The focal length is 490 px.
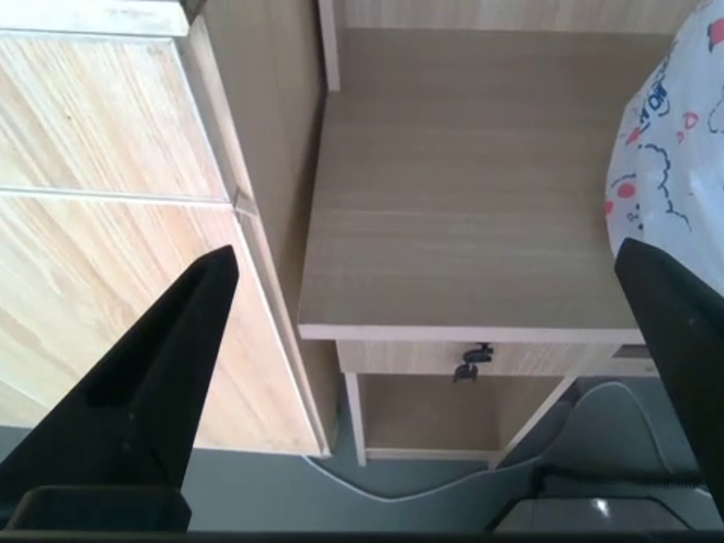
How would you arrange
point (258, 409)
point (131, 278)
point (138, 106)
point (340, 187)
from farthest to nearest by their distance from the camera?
point (258, 409), point (340, 187), point (131, 278), point (138, 106)

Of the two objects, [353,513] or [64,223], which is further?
[353,513]

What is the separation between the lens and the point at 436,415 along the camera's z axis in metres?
0.997

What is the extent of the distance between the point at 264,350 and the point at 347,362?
107mm

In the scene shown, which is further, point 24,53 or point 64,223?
point 64,223

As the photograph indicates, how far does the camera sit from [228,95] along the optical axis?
1.084 ft

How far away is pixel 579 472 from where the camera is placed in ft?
3.385

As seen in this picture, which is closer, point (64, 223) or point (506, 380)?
point (64, 223)

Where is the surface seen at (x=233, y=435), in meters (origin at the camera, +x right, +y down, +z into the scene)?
(-0.232, 0.297, 0.909)

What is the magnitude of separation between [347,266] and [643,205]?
27.5cm

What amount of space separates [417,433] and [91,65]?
85.1cm

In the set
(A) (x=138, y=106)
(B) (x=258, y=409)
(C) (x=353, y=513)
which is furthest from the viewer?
(C) (x=353, y=513)

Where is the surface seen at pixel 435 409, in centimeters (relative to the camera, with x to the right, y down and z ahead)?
(14.6, 27.9, 100.4)

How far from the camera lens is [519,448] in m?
1.063

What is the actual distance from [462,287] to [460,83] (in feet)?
1.014

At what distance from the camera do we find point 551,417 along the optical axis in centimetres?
110.3

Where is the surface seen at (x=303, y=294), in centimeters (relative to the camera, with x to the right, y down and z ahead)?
(-5.4, 2.3, 46.8)

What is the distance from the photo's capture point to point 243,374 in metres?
0.661

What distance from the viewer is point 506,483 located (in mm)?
1023

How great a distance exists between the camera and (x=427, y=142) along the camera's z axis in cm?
58.0

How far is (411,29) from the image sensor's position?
70.8 centimetres

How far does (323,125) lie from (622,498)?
3.108 ft

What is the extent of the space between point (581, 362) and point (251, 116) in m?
0.416
